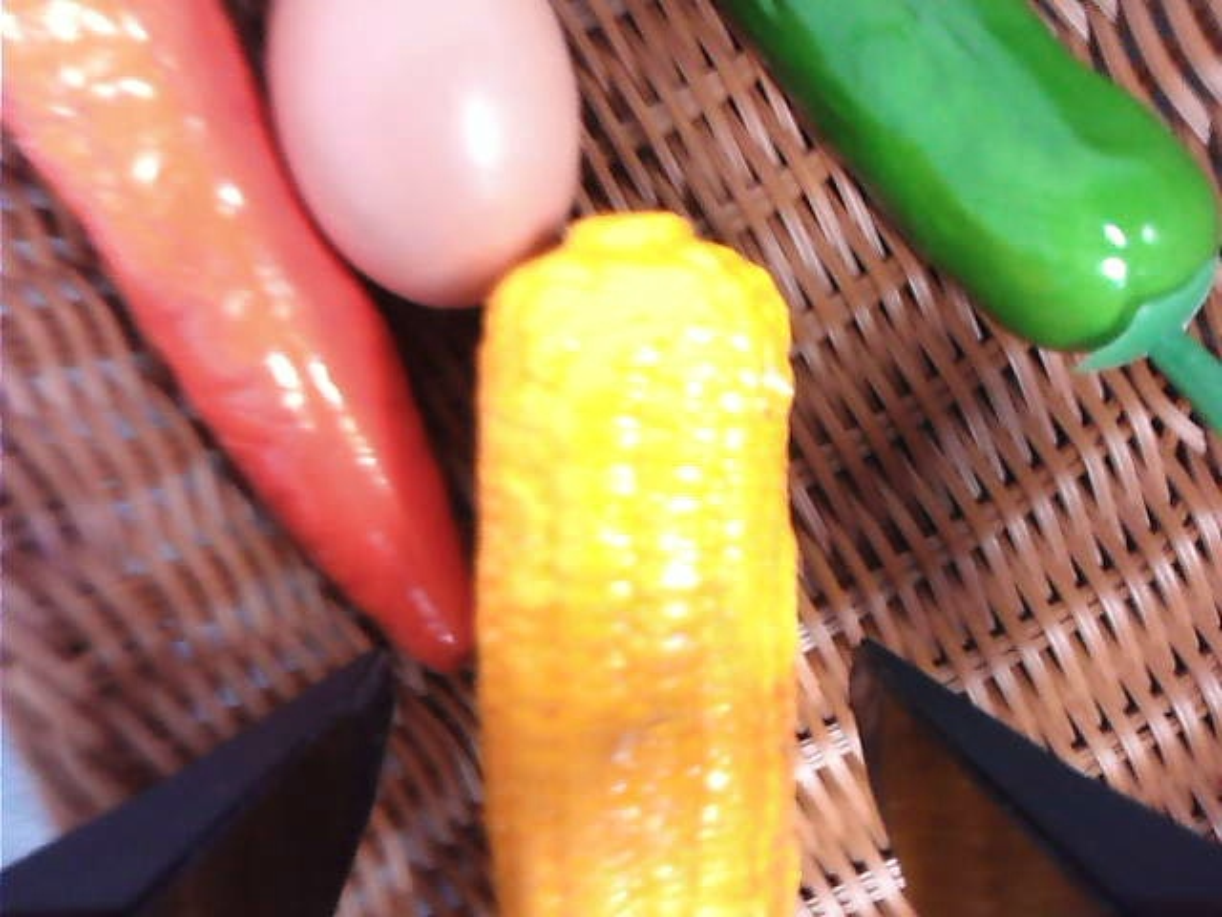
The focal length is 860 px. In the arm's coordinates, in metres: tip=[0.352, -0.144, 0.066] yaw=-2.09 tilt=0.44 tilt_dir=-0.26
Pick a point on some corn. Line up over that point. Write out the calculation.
Corn: pixel (638, 591)
Spot straight below the gripper: (632, 668)
Gap right in the picture ≈ 0.003 m
Gap up in the picture ≈ 0.012 m
Picture right, in the arm's axes = (cos(yaw), sin(yaw)) = (cos(-2.09), sin(-2.09)) = (-0.496, -0.868)
Picture up, in the arm's axes = (-sin(yaw), cos(yaw)) = (0.868, -0.496)
Move = gap right × picture right + gap up × picture up = 0.003 × (-0.496, -0.868) + 0.012 × (0.868, -0.496) = (0.009, -0.009) m
New position = tip + move = (0.352, -0.144) + (0.009, -0.009) = (0.361, -0.153) m
Length of the move = √(0.009² + (-0.009)²) = 0.013 m
Lined up before moving (within 0.02 m)? 0.013 < 0.02, so yes
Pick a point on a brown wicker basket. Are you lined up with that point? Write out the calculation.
Brown wicker basket: pixel (1007, 514)
Spot straight below the gripper: (632, 668)
Gap right in the picture ≈ 0.062 m
Gap up in the picture ≈ 0.021 m
Picture right, in the arm's axes = (cos(yaw), sin(yaw)) = (cos(-2.09), sin(-2.09)) = (-0.496, -0.868)
Picture up, in the arm's axes = (-sin(yaw), cos(yaw)) = (0.868, -0.496)
Move = gap right × picture right + gap up × picture up = 0.062 × (-0.496, -0.868) + 0.021 × (0.868, -0.496) = (-0.013, -0.064) m
New position = tip + move = (0.352, -0.144) + (-0.013, -0.064) = (0.339, -0.208) m
Length of the move = √((-0.013)² + (-0.064)²) = 0.065 m
Lined up (within 0.02 m)? 0.065 ≥ 0.02, so no
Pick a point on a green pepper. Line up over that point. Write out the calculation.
Green pepper: pixel (1033, 180)
Spot straight below the gripper: (632, 668)
Gap right in the picture ≈ 0.054 m
Gap up in the picture ≈ 0.064 m
Picture right, in the arm's axes = (cos(yaw), sin(yaw)) = (cos(-2.09), sin(-2.09)) = (-0.496, -0.868)
Picture up, in the arm's axes = (-sin(yaw), cos(yaw)) = (0.868, -0.496)
Move = gap right × picture right + gap up × picture up = 0.054 × (-0.496, -0.868) + 0.064 × (0.868, -0.496) = (0.029, -0.079) m
New position = tip + move = (0.352, -0.144) + (0.029, -0.079) = (0.381, -0.223) m
Length of the move = √(0.029² + (-0.079)²) = 0.084 m
Lined up before moving (within 0.02 m)? 0.084 ≥ 0.02, so no
